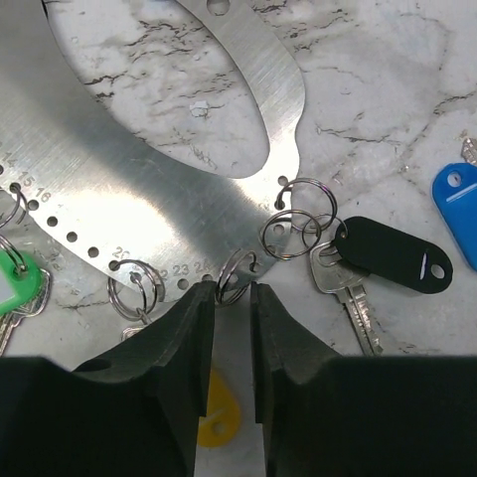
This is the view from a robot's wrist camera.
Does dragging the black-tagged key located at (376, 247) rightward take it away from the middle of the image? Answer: yes
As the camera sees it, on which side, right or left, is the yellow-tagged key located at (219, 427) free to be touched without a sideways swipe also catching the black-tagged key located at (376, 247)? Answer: left
